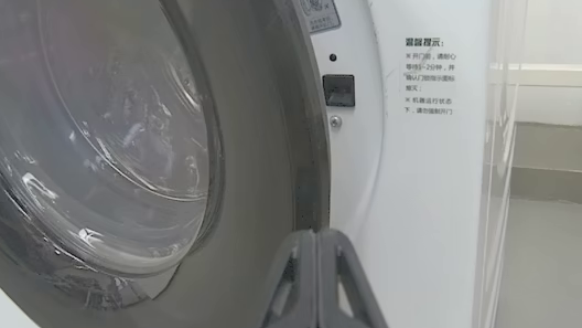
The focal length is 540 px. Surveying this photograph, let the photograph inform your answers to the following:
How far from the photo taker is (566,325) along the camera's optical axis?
0.802m

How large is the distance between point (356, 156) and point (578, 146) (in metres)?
1.018

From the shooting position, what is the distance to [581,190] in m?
1.116

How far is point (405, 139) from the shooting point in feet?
1.139

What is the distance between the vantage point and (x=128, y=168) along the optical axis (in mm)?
512

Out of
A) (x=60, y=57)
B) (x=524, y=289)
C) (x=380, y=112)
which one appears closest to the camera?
(x=380, y=112)

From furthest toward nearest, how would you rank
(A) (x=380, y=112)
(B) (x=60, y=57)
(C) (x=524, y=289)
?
(C) (x=524, y=289), (B) (x=60, y=57), (A) (x=380, y=112)

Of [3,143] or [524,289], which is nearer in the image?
[3,143]

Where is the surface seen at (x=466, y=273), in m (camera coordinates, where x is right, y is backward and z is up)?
(0.120, -0.367, -0.075)

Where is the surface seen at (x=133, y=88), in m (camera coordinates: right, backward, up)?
(-0.136, -0.473, 0.064)

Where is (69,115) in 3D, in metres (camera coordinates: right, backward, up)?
(-0.209, -0.515, 0.046)

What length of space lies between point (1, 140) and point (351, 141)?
34.8 centimetres

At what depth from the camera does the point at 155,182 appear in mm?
502

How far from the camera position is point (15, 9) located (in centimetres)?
46.9

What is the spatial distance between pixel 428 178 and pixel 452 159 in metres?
0.020

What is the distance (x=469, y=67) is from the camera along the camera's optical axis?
0.316 m

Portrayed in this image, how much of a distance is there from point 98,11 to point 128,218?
0.187 metres

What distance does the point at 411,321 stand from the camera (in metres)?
0.401

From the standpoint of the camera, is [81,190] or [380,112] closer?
[380,112]

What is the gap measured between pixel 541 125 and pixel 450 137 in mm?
1101

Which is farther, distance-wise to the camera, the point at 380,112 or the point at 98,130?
the point at 98,130

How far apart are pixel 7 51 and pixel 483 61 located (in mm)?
406

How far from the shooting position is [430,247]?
0.370m
